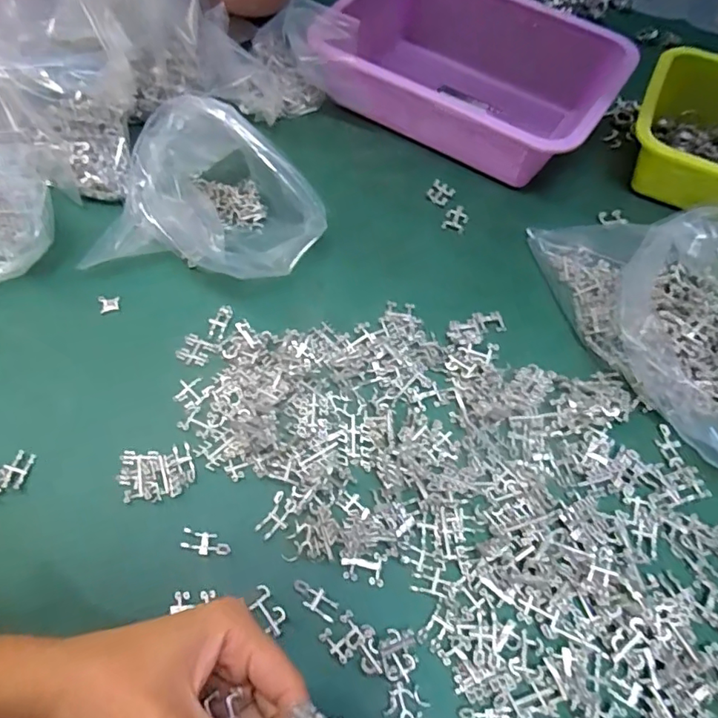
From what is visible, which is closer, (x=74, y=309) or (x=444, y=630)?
(x=444, y=630)

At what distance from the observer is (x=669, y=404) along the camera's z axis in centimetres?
44.6

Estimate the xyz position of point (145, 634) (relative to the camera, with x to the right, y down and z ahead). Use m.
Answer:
(-0.089, 0.114, 0.221)

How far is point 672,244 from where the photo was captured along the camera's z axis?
0.397 meters

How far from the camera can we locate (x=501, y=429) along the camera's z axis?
437 mm

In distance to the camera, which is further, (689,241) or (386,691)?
(689,241)

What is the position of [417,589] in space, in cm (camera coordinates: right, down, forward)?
(3.9, 15.4, 37.0)

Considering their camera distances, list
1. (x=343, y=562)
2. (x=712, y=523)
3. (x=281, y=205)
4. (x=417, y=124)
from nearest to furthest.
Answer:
(x=343, y=562) < (x=712, y=523) < (x=281, y=205) < (x=417, y=124)

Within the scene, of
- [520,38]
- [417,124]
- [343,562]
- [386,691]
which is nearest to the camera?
[386,691]

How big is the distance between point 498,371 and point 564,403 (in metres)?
0.056

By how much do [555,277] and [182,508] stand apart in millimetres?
387

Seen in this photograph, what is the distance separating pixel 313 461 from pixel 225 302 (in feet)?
0.560

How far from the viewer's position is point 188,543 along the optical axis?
368 millimetres

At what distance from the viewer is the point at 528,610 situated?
0.367m

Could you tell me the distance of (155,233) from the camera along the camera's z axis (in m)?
0.482

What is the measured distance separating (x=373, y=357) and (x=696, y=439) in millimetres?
252

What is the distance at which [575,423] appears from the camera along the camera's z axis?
44.0 cm

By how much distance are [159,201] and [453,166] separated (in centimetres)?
31.3

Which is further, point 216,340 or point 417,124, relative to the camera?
point 417,124

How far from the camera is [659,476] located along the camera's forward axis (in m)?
0.429

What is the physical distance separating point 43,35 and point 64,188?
5.63 inches

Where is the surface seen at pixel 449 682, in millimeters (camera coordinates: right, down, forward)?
(55, 200, 343)

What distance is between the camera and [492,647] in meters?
0.349
